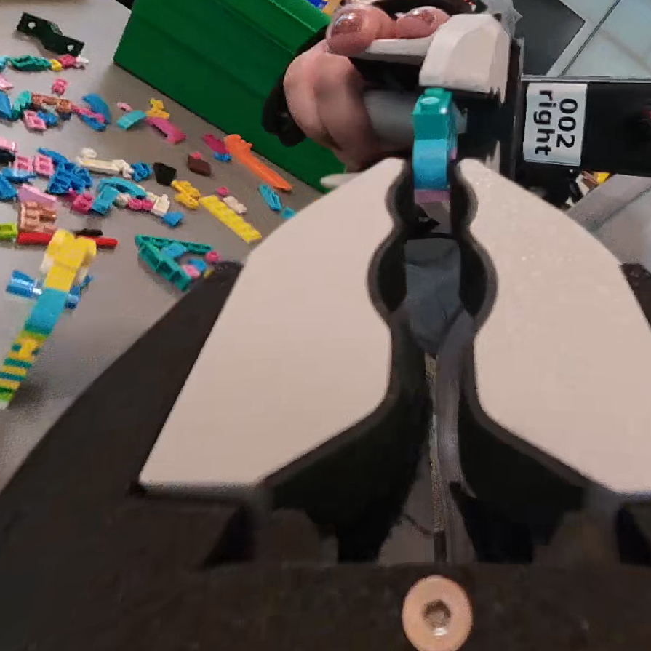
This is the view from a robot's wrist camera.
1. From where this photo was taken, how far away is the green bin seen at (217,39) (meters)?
Depth: 0.500m.
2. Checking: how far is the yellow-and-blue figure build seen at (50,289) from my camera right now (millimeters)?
216mm from the camera.
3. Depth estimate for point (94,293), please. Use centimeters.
About 30.4cm from the camera.
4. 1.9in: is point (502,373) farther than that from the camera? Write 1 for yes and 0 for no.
1
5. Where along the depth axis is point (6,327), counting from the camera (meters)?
The depth is 0.263m.
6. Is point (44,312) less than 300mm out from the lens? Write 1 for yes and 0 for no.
1
